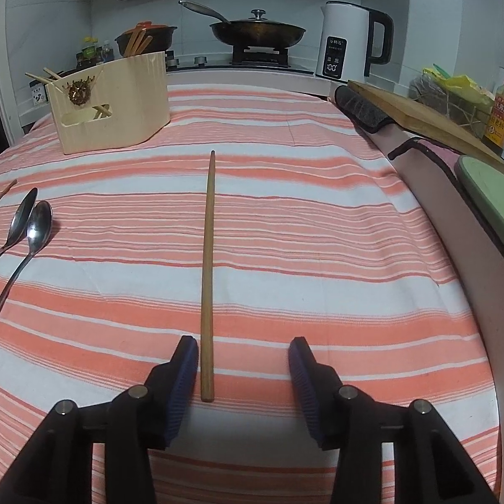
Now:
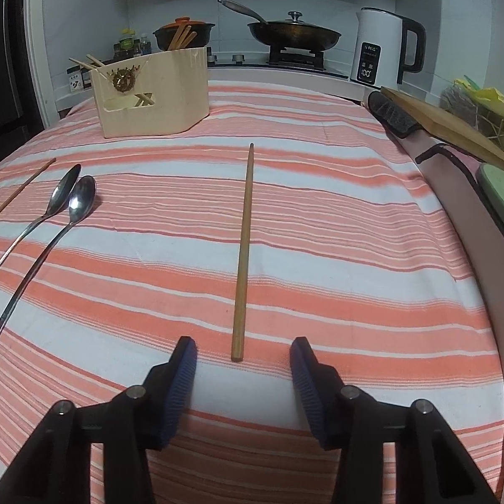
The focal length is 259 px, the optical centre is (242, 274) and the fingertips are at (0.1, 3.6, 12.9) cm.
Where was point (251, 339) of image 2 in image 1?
[222, 376]
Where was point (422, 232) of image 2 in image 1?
[399, 236]
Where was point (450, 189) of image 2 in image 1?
[426, 184]
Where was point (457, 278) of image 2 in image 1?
[439, 282]
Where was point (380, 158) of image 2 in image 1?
[350, 156]
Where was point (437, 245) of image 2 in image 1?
[416, 248]
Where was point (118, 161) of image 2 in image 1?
[76, 180]
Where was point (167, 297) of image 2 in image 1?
[131, 334]
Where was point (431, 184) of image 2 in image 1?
[406, 180]
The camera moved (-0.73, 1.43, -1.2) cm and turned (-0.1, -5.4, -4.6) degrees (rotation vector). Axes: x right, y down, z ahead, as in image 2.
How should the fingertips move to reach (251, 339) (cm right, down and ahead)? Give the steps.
In image 1: (222, 376)
Lens distortion: too large to triangulate
Depth ≈ 12.7 cm
Right of the camera = (x - centre x) × depth / focal length = (251 - 242) × 12.7 / 259 = 0.4 cm
Down from the camera = (y - centre y) × depth / focal length = (339 - 274) × 12.7 / 259 = 3.2 cm
Offset = (right, down, depth) - fingertips = (0.4, 3.2, 12.7) - (0.1, 3.6, 12.9) = (0.3, -0.4, -0.2) cm
Between the fingers? yes
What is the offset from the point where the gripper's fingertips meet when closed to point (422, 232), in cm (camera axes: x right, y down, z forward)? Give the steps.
In image 1: (399, 236)
Lens distortion: too large to triangulate
Depth ≈ 17.0 cm
Right of the camera ≈ 14.6 cm
Down from the camera ≈ -3.4 cm
Offset = (right, down, depth) - fingertips = (14.6, -3.4, 17.0) - (0.1, 3.6, 12.9) = (14.5, -7.0, 4.1) cm
Between the fingers? no
